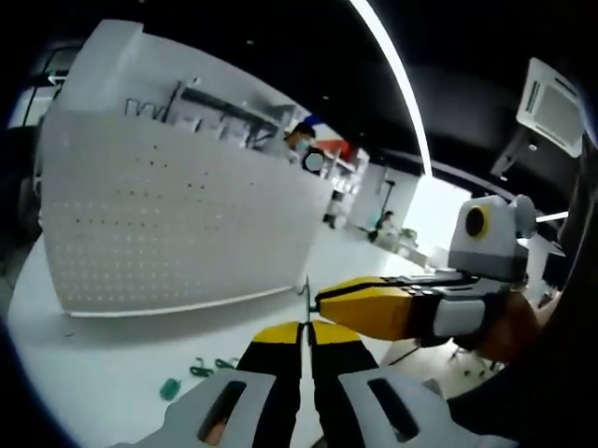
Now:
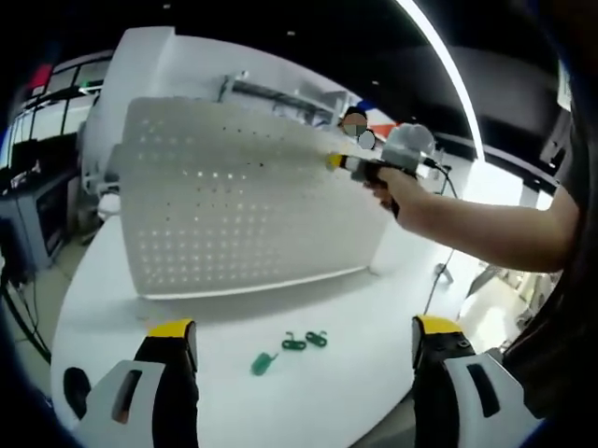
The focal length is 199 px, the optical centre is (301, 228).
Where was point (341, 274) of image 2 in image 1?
[264, 295]
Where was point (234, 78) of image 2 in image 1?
[185, 85]
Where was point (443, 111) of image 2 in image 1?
[393, 127]
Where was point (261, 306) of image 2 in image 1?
[176, 329]
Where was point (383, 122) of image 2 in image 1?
[330, 138]
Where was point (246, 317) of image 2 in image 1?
[161, 340]
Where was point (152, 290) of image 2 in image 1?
[76, 307]
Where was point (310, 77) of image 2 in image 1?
[262, 88]
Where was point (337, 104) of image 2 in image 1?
[284, 118]
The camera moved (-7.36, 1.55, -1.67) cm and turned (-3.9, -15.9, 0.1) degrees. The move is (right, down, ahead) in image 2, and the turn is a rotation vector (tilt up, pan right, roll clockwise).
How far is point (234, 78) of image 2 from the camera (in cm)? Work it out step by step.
In image 1: (185, 85)
Lens distortion: too large to triangulate
Estimated depth ≈ 157.2 cm
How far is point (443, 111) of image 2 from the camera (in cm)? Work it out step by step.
In image 1: (393, 127)
Lens distortion: too large to triangulate
Estimated depth ≈ 256.4 cm
